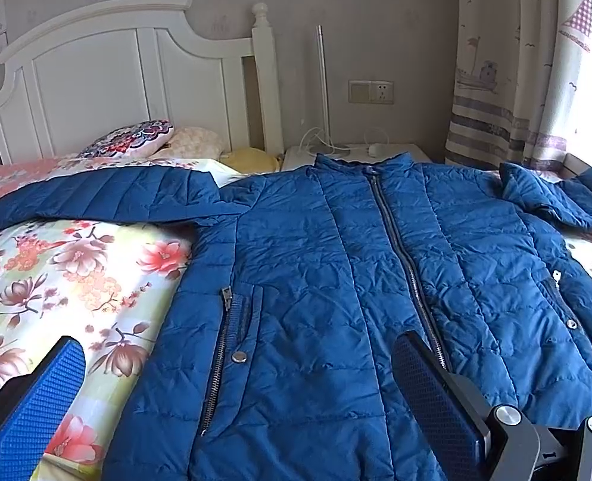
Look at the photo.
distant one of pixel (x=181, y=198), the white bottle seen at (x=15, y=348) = no white bottle in view
